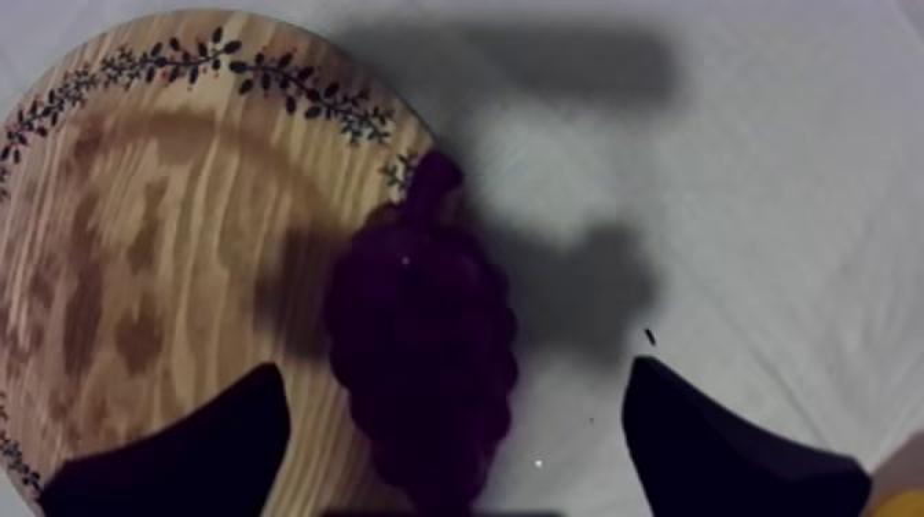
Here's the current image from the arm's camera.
Question: Confirm or deny: the grapes is wider than 2.5 cm. (Y/N)
Answer: Y

Question: Which is further off, the grapes or the board?
Answer: board

Question: How far apart, point to point, are the grapes at (425, 344) and the board at (151, 219) in centimeters? Leave out the unit.
Answer: 14.3

